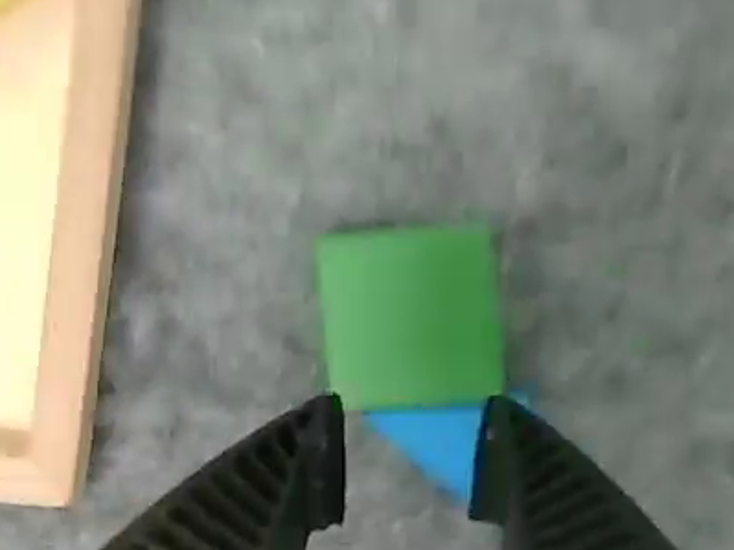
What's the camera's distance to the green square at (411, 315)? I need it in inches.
about 6.6 in

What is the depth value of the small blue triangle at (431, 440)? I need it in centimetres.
about 17.0 cm

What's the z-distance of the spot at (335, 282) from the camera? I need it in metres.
about 0.169 m

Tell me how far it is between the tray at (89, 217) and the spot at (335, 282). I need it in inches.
about 2.0 in

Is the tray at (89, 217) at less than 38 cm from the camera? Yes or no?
yes

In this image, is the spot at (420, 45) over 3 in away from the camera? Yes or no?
yes

